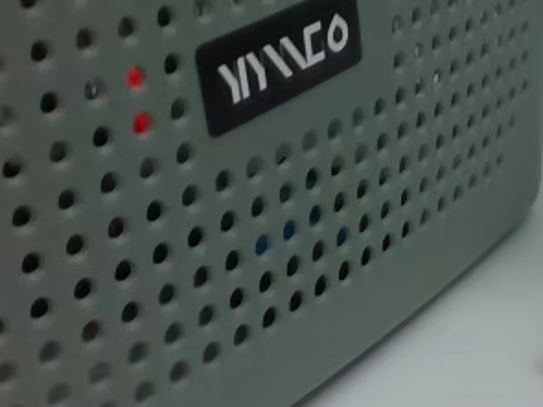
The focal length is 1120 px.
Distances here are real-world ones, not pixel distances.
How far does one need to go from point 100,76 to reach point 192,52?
0.024 meters

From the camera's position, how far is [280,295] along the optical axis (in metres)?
0.284

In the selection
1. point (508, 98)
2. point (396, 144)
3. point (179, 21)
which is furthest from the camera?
point (508, 98)

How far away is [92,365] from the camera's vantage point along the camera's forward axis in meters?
0.245

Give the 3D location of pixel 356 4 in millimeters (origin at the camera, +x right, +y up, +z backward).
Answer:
(22, 51, -286)

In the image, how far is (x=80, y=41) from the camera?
0.225m

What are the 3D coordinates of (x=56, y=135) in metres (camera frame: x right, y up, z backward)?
(-0.042, 0.013, -0.226)

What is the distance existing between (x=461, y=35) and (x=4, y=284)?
165 mm

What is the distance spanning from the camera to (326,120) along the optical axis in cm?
28.5

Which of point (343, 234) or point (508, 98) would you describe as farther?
point (508, 98)

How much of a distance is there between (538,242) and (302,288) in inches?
5.62

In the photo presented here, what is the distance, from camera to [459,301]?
36.6 cm

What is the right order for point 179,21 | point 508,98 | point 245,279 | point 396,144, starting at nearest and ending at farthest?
point 179,21
point 245,279
point 396,144
point 508,98

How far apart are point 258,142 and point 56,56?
0.199 ft

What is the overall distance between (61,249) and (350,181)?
3.64 inches

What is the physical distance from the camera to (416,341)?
345 millimetres

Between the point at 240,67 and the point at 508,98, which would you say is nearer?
the point at 240,67

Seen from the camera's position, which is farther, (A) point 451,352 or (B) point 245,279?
(A) point 451,352

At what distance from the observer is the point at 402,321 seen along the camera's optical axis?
338mm

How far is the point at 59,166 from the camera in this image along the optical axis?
0.227 meters

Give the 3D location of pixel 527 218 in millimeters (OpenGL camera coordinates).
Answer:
(97, -6, -421)

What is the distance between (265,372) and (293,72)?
7.8cm

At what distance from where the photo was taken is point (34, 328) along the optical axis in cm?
23.2
